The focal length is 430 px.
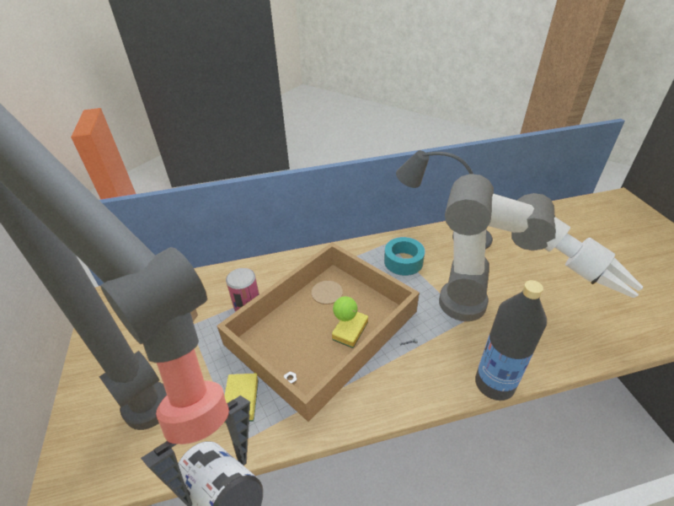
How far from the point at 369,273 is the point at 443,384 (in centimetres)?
34.2

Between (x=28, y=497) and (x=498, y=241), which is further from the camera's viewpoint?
(x=498, y=241)

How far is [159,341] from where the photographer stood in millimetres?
463

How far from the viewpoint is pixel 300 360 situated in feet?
3.309

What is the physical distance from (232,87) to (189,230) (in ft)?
5.019

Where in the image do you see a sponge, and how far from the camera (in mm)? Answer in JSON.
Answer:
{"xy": [350, 331], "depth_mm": 1035}

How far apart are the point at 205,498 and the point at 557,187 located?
1575mm

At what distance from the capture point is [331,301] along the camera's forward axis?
1140 mm

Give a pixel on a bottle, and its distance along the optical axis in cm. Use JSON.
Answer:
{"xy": [511, 342], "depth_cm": 79.4}

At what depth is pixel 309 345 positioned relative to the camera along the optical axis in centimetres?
104.0

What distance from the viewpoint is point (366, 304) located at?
1135 mm

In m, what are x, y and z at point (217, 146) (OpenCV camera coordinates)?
(-0.770, -0.689, 2.748)

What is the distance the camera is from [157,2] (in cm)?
217.5

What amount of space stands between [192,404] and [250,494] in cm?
13.9

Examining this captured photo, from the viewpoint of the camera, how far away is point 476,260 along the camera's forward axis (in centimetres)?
98.0

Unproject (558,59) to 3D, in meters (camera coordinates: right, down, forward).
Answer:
(1.223, -1.065, 2.342)

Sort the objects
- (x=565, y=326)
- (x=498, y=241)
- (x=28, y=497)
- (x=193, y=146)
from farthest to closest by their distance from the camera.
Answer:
1. (x=193, y=146)
2. (x=498, y=241)
3. (x=565, y=326)
4. (x=28, y=497)

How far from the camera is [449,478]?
1.444 metres

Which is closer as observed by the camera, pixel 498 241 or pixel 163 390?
pixel 163 390

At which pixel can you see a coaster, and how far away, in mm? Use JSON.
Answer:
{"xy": [327, 292], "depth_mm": 1165}
